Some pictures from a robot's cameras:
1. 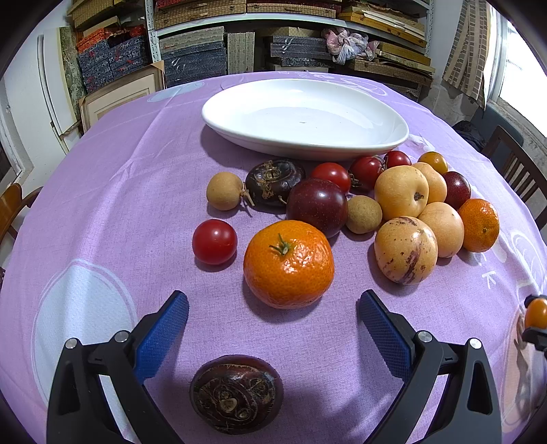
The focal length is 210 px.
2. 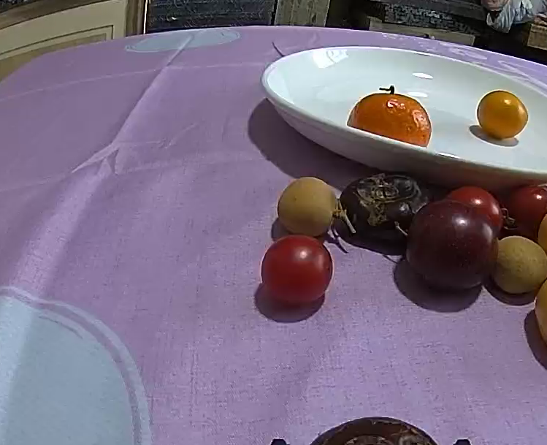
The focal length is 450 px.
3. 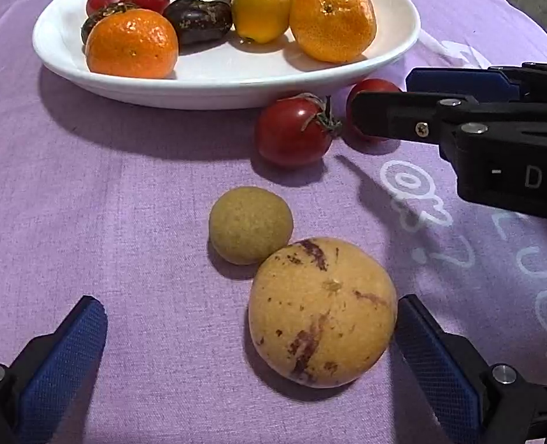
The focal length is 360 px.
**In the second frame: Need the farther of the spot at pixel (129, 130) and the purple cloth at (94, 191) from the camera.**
The spot at pixel (129, 130)

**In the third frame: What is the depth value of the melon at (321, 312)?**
3.4 inches

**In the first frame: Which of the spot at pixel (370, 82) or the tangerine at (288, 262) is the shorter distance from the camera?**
The tangerine at (288, 262)

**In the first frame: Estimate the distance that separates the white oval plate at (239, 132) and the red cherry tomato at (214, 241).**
3.9 inches

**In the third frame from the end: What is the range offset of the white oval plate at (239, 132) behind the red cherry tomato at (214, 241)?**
1.8 inches

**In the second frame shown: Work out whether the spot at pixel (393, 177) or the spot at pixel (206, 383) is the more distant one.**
The spot at pixel (393, 177)

